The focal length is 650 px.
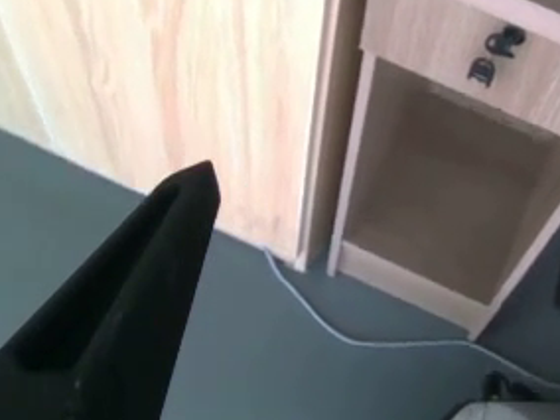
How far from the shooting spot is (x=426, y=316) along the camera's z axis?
1.018 meters

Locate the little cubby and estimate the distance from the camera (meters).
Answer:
(456, 206), 0.992 meters

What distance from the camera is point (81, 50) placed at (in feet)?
2.729

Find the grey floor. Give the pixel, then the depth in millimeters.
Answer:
(12,235), 1075 millimeters

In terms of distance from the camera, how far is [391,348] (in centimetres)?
99.2

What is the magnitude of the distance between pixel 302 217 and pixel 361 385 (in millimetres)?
277

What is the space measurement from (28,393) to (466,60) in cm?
55.4

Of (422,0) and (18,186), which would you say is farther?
(18,186)

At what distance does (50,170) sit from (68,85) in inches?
10.23

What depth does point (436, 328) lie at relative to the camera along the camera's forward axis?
100.9 centimetres

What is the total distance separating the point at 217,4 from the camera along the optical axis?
26.23 inches

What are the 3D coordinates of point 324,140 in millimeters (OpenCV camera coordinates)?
(55, -82, 776)

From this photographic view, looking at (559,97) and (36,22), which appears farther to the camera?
(36,22)

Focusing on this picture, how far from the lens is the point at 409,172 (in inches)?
40.25

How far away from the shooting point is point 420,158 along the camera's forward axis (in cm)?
103.7

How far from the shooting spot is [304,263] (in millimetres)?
1012

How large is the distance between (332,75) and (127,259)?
60.3 centimetres

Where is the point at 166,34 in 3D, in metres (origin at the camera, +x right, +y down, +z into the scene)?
(-0.119, -0.191, 0.737)

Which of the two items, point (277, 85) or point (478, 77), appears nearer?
point (478, 77)
